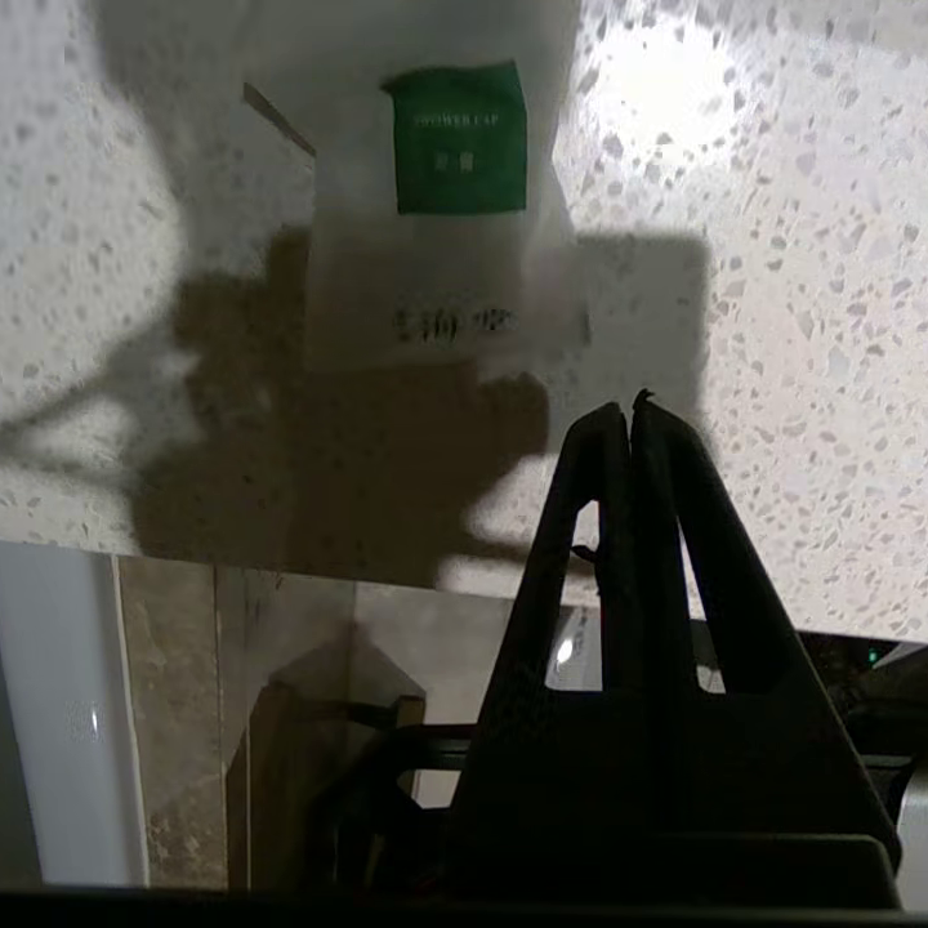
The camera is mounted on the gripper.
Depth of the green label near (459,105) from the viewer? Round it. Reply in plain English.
The distance between the lens and the green label near (459,105) is 16 centimetres.

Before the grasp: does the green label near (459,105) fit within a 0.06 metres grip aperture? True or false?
true

